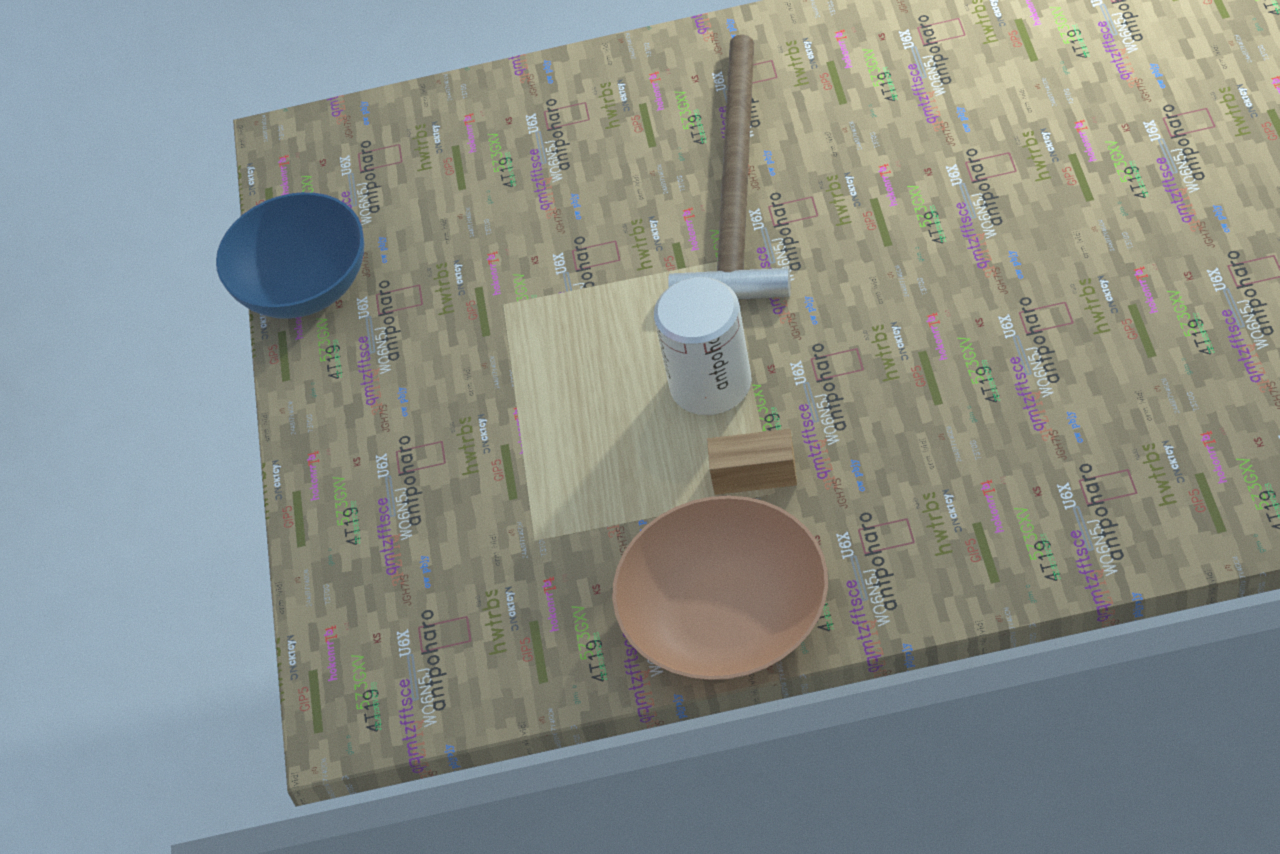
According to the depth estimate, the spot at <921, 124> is two hundred twenty-one centimetres from the camera.
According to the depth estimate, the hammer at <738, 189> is two hundred sixteen centimetres from the camera.
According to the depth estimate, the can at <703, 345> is one hundred ninety-five centimetres from the camera.
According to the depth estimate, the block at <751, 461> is one hundred ninety-five centimetres from the camera.
